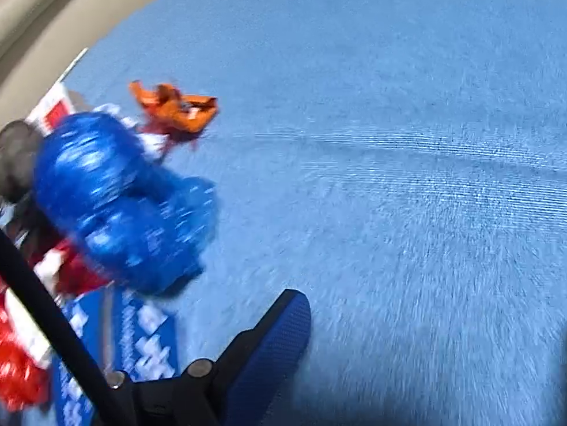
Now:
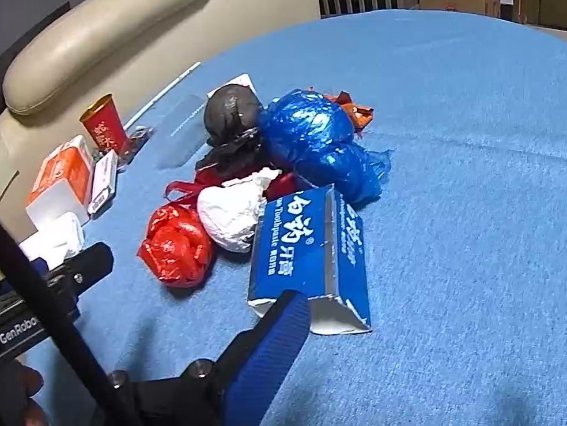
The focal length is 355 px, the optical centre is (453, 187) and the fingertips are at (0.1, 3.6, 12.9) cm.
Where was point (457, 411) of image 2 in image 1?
out of view
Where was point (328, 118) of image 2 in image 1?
[96, 165]
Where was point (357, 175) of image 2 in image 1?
[142, 259]
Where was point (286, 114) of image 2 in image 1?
[48, 169]
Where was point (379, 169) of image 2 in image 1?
[187, 229]
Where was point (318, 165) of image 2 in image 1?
[91, 249]
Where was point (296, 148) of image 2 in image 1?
[67, 221]
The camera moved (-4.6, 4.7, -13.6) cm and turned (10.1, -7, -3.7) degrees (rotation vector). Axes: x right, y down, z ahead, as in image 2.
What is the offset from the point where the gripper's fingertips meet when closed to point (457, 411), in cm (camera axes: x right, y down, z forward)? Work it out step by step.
Match in image 1: out of view, so can't triangulate
Estimated depth ≈ 15.8 cm
Right of the camera ≈ 0.2 cm
Down from the camera ≈ 11.6 cm
Offset = (right, down, depth) − fingertips = (0.2, 11.6, 15.8) − (0.1, 3.6, 12.9) = (0.1, 8.0, 2.9) cm
Is that point where the fingertips would close? no
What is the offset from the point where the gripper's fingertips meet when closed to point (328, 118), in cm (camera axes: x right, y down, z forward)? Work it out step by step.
Match in image 1: (96, 165)
Lens distortion: too large to triangulate
Estimated depth ≈ 24.1 cm
Right of the camera ≈ -9.1 cm
Down from the camera ≈ -5.0 cm
Offset = (right, down, depth) − fingertips = (-9.1, -5.0, 24.1) − (0.1, 3.6, 12.9) = (-9.2, -8.6, 11.2) cm
Is that point where the fingertips would close? no
